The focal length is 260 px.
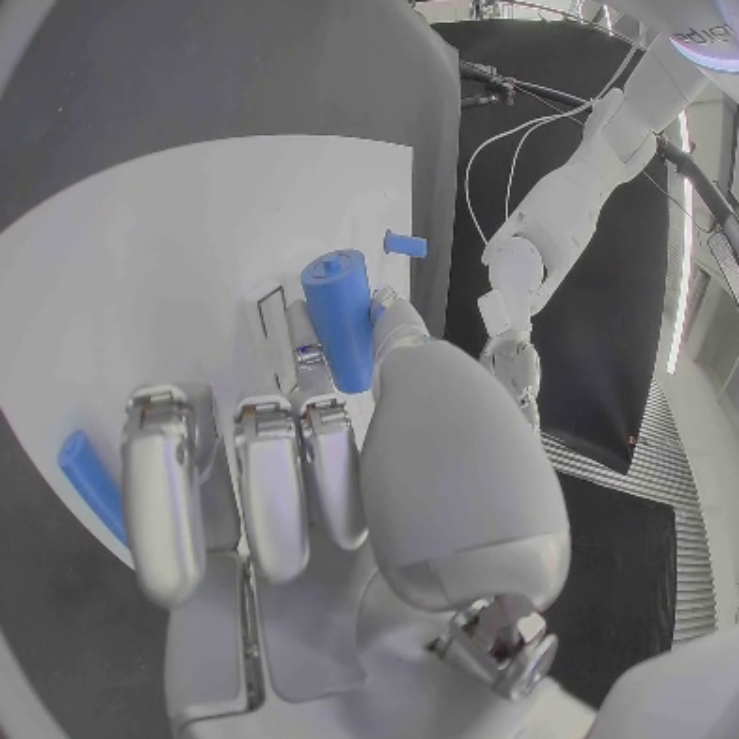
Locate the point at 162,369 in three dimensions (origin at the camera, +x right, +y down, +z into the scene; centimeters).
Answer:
(-8.9, 0.1, 8.9)

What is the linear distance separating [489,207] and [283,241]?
830mm

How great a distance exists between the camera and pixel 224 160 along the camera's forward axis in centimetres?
9.4

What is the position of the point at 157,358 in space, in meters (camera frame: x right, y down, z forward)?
(-0.090, -0.003, 0.086)

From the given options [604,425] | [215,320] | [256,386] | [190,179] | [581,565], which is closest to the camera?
[190,179]

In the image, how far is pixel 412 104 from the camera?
0.26 m

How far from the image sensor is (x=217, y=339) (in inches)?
4.45

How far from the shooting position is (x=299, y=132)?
0.421ft

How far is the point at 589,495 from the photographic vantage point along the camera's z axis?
2.523 feet

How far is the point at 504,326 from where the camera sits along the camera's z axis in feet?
1.03

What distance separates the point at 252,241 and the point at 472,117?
2.807 feet

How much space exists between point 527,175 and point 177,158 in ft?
3.09

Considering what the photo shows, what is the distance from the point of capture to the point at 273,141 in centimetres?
11.4

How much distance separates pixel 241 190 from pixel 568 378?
3.892 ft

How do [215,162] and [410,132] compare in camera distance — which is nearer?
[215,162]

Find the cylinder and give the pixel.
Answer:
(337,343)

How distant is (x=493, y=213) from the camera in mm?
726

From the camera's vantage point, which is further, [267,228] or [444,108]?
[444,108]
